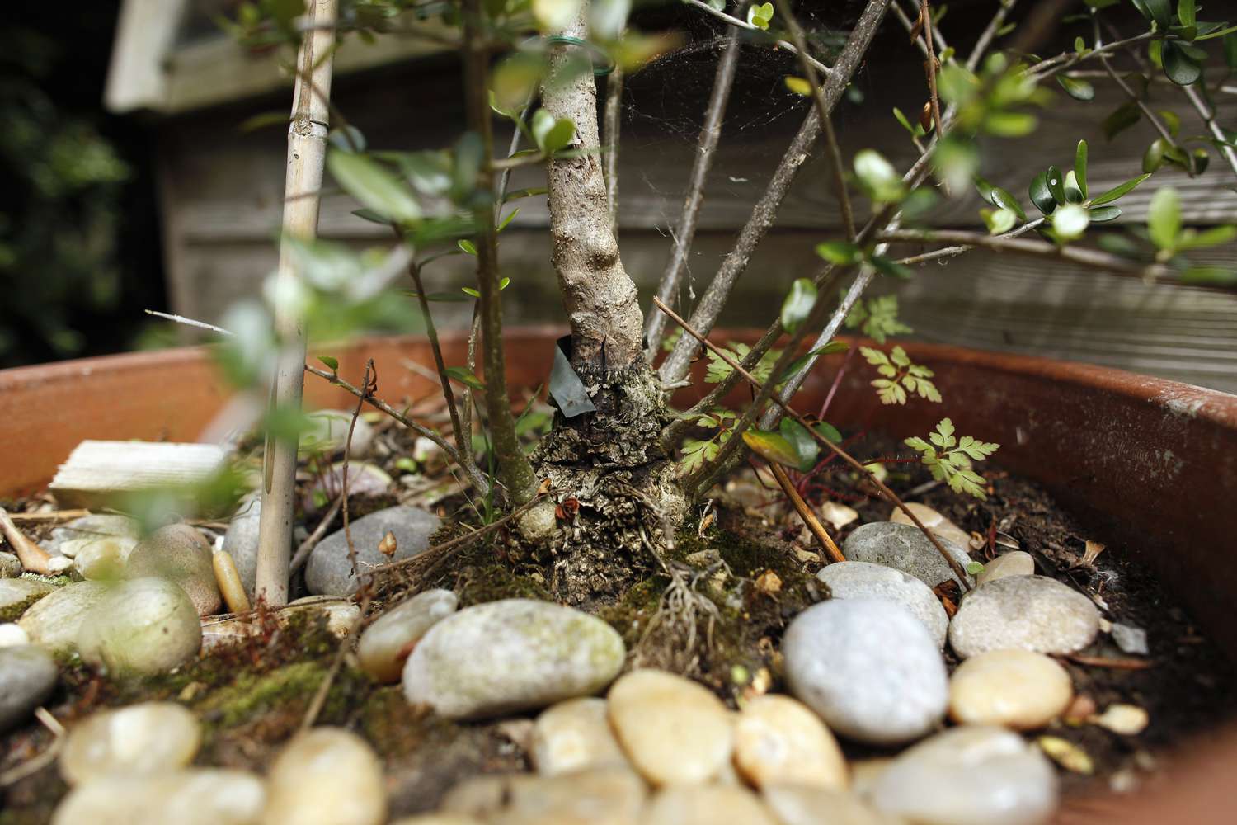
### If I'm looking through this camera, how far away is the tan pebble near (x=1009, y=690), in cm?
22.2 centimeters

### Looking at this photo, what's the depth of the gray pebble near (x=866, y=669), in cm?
22.0 centimeters

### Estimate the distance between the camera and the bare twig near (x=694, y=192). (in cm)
33.8 centimeters

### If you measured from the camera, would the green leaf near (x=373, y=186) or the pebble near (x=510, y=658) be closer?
the green leaf

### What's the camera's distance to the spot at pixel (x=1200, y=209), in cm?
37.2 centimeters

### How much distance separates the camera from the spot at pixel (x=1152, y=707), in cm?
22.2 centimeters

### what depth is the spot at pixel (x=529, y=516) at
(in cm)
27.9 centimeters

